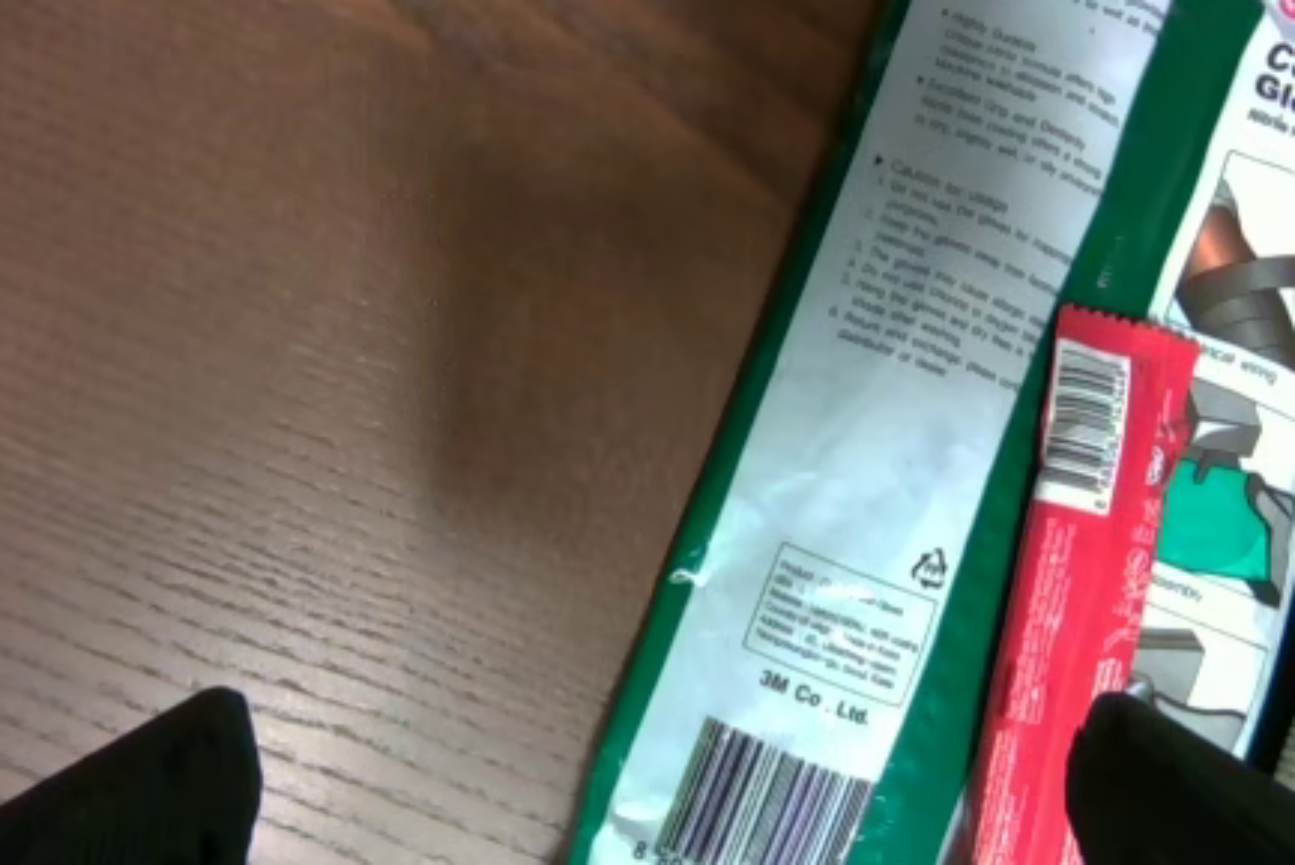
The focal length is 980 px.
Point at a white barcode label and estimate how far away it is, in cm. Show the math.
Position in the image: (1090, 372)
Edge pixels: (1073, 507), (1095, 350)
Size in the image = √((1095 − 1073)² + (507 − 350)²) = 159 px
Actual size ≈ 3.2 cm
Depth = focal length × actual size ÷ size in the image = 980 × 3.2 ÷ 159 = 19.7 cm
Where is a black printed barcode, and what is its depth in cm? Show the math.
Position in the image: (764, 818)
Edge pixels: (679, 785), (845, 852)
Size in the image = √((845 − 679)² + (852 − 785)²) = 179 px
Actual size ≈ 3.5 cm
Depth = focal length × actual size ÷ size in the image = 980 × 3.5 ÷ 179 = 19.2 cm
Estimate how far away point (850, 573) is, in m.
0.192
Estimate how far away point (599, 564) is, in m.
0.199
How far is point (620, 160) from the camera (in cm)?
19.9
